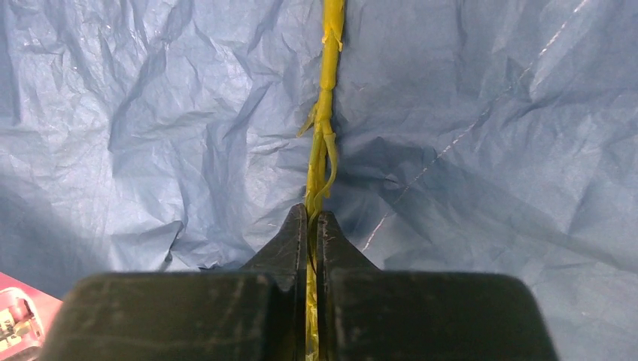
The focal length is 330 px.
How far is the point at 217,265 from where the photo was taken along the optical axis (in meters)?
0.197

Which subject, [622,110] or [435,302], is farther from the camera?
[622,110]

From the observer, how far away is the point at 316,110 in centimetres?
12.5

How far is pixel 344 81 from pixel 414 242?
6.8cm

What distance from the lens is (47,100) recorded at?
0.613 feet

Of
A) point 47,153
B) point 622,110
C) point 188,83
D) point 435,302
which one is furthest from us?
point 47,153

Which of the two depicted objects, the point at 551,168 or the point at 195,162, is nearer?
the point at 551,168

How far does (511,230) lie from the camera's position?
0.110 metres

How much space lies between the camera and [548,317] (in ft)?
0.376

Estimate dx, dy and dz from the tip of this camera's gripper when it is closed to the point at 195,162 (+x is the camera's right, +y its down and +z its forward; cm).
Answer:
(-6.4, -2.7, 2.4)

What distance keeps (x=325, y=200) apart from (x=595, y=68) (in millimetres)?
98

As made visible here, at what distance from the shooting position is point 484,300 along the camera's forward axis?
0.033 metres

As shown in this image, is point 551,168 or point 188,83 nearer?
point 551,168

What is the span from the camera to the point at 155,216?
203 millimetres

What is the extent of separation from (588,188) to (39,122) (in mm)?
267

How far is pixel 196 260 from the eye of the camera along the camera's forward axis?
0.666ft

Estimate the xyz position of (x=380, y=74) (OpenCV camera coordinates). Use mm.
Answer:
(20, -37, 111)

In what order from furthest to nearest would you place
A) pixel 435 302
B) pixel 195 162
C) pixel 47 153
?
pixel 47 153
pixel 195 162
pixel 435 302

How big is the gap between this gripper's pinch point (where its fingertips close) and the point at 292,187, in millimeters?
17

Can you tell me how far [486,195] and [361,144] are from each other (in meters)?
0.047

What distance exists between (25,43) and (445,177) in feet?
0.754

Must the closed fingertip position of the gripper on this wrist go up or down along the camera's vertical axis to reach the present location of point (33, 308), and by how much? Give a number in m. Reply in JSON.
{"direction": "down", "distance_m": 0.073}

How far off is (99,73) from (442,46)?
172 millimetres

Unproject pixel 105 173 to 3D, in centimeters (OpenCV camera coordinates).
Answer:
(-13.4, -0.5, 20.0)

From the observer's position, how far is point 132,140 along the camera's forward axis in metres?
0.184

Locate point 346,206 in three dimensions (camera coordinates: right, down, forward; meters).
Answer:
(0.011, 0.011, 0.139)

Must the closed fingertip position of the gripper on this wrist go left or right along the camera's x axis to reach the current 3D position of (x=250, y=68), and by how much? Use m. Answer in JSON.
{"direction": "left", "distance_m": 0.026}
